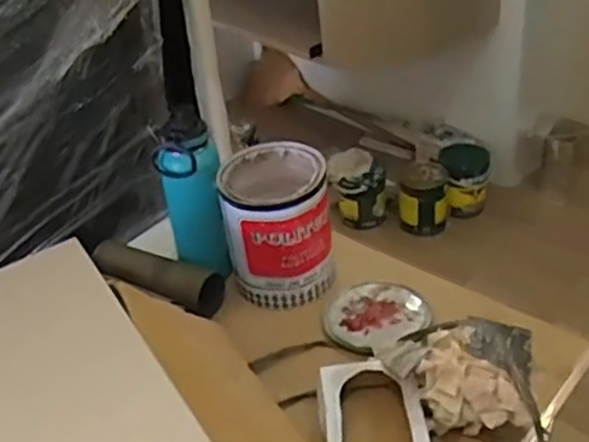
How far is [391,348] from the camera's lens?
960mm

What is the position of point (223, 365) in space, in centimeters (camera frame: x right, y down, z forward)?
(-8.4, 17.1, 85.9)

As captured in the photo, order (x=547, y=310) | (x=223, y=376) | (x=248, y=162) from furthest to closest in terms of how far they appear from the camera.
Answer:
(x=547, y=310) > (x=248, y=162) > (x=223, y=376)

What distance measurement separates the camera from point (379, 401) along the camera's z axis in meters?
0.918

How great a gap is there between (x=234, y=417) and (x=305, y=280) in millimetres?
353

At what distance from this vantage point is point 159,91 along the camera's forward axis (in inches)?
46.99

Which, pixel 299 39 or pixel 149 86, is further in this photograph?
pixel 299 39

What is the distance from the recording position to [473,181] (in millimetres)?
2404

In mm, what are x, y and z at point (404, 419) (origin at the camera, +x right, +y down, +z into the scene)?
(136, 245, 898)

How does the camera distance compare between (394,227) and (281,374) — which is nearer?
(281,374)

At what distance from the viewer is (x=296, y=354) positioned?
102.3cm

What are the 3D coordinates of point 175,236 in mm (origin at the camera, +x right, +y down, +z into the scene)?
(-184, 23, 1123)

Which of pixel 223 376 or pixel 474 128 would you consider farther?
pixel 474 128

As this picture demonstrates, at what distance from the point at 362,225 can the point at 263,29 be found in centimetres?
74.9

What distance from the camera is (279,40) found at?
254.1 centimetres

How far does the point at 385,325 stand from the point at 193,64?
0.550 m

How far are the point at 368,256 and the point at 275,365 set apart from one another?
29.1cm

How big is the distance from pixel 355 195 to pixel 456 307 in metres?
1.219

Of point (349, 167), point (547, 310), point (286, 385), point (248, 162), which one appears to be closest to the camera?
point (286, 385)

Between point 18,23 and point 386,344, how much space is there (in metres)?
0.651

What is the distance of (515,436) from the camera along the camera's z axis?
862mm

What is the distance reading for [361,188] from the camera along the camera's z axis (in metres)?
2.342

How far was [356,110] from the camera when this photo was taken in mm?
2935
